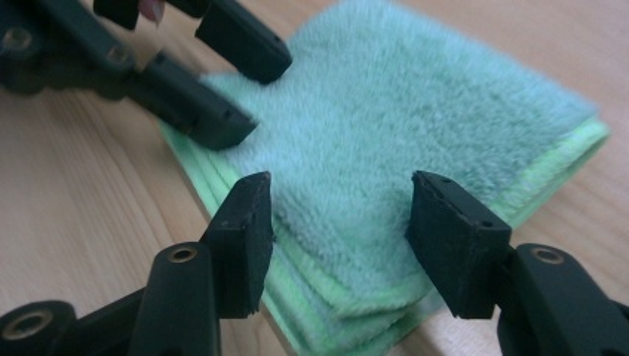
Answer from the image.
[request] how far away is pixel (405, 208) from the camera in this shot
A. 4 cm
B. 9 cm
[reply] B
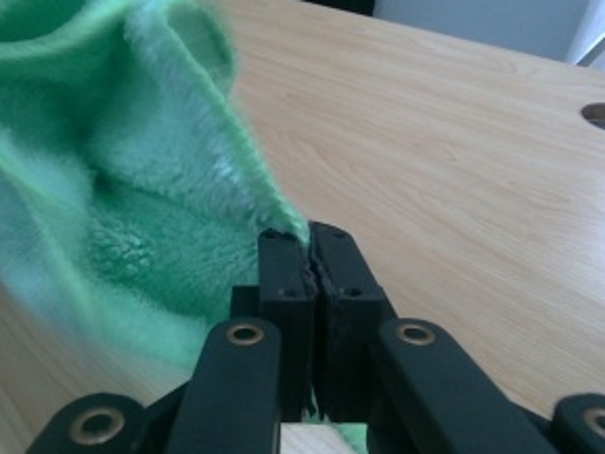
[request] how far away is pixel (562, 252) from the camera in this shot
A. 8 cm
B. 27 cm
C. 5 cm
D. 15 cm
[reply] B
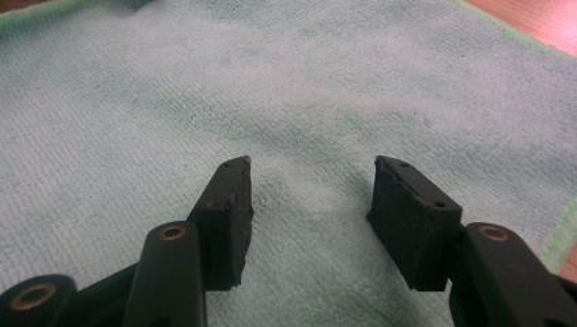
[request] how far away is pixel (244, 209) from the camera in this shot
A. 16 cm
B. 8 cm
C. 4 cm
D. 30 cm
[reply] B
